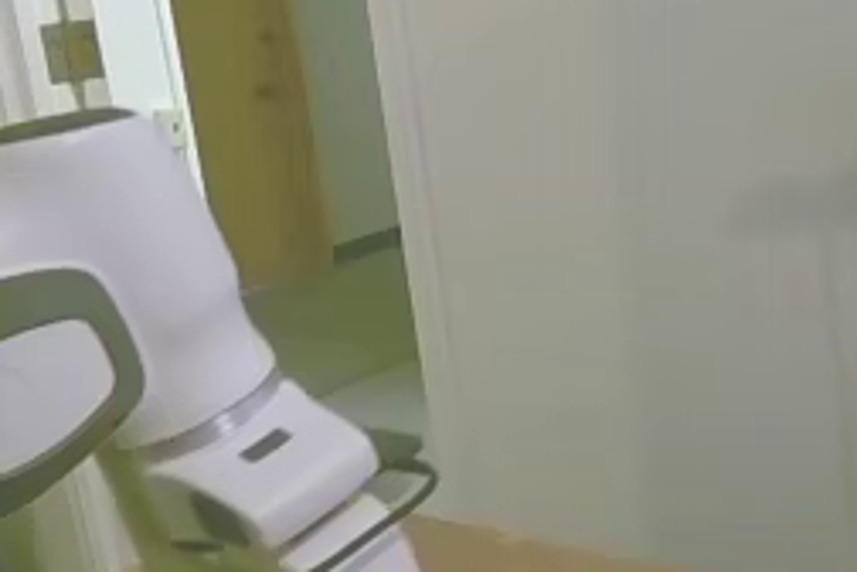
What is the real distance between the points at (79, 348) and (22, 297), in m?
0.027
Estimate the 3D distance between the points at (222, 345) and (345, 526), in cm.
9.0
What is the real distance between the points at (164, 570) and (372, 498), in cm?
16.8
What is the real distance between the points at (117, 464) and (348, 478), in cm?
10.1
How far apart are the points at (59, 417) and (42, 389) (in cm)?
1.2
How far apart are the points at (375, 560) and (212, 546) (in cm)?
8.4
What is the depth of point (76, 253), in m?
0.507
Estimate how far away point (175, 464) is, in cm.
54.7
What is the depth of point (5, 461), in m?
0.477
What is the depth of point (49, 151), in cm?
50.5
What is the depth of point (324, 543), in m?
0.533
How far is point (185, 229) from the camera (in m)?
0.534
